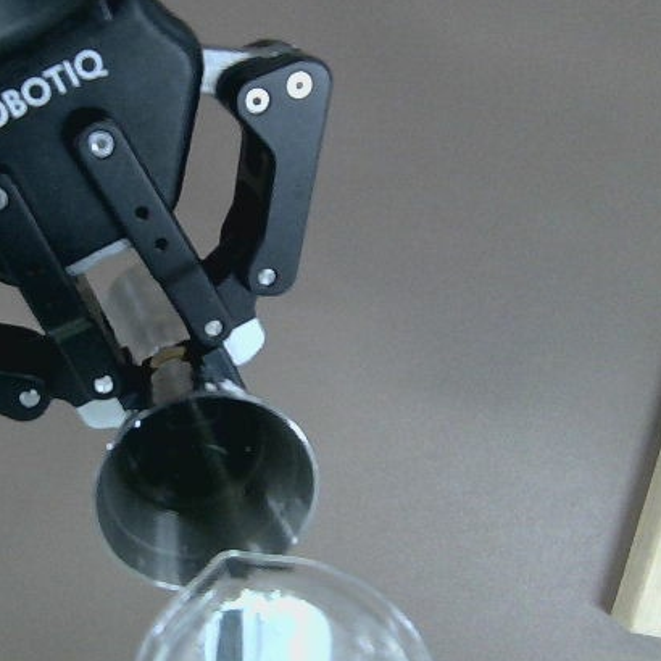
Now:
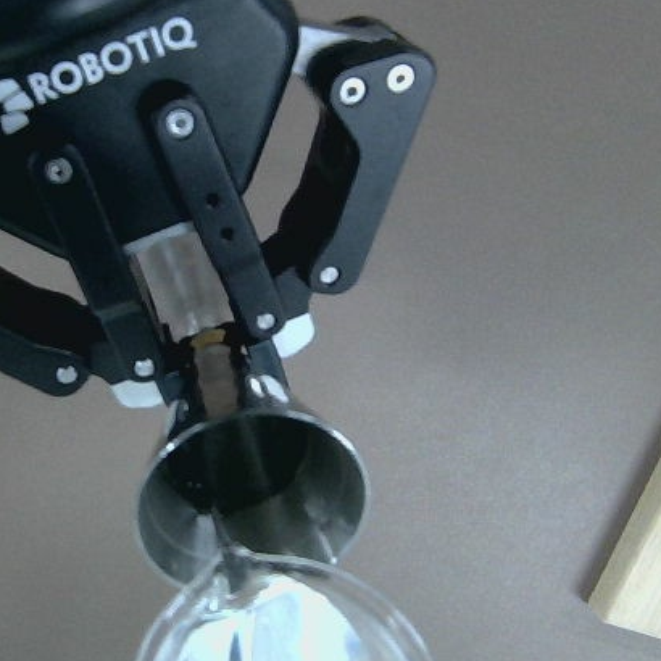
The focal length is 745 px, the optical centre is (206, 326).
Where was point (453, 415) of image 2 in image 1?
[444, 432]
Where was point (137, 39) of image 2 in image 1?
[53, 73]
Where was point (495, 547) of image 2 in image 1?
[507, 564]
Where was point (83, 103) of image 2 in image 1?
[11, 136]
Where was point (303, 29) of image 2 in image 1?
[207, 52]
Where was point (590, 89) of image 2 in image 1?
[528, 103]
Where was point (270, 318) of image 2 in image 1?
[217, 325]
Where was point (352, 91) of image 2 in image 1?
[256, 100]
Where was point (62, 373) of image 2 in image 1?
[24, 397]
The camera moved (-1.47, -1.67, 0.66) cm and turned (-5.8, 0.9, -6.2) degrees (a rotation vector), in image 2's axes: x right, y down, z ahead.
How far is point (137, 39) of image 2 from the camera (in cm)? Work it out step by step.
Same point in image 1: (53, 73)
Lens distortion: small
Without the rotation = (53, 73) rotated by (5.8, -0.9, 6.2) degrees = (68, -32)
Parallax in y = -32 - 39 = -71 px
Pixels from centre = -32 - 326 = -358 px
Depth = (focal length * move down - pixels from centre * move ahead) / parallax = (745 * (-1.67) - (-358) * 0.66) / (-71) = (-1244.15 - (-236.28)) / (-71) = -1007.87 / (-71) = 14.2 cm
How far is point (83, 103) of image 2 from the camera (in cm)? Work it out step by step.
Same point in image 1: (11, 136)
Lens distortion: small
Without the rotation = (11, 136) rotated by (5.8, -0.9, 6.2) degrees = (18, 31)
Parallax in y = 31 - 103 = -72 px
Pixels from centre = 31 - 326 = -295 px
Depth = (focal length * move down - pixels from centre * move ahead) / parallax = (745 * (-1.67) - (-295) * 0.66) / (-72) = (-1244.15 - (-194.7)) / (-72) = -1049.45 / (-72) = 14.6 cm
